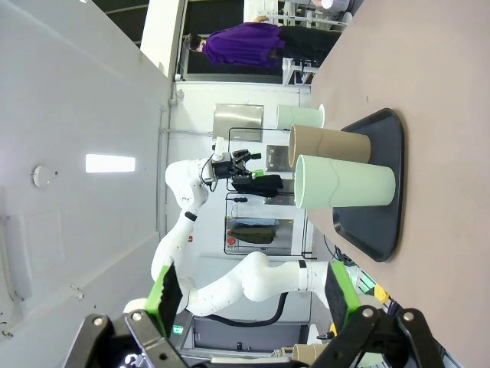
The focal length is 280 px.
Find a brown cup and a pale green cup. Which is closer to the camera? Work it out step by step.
Brown cup: pixel (308, 141), depth ≈ 50.2 cm
Pale green cup: pixel (327, 183), depth ≈ 40.1 cm
Depths: 40.1 < 50.2
Closer: pale green cup
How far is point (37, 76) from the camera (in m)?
1.485
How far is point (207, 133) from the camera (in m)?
4.464
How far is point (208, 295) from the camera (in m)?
0.914
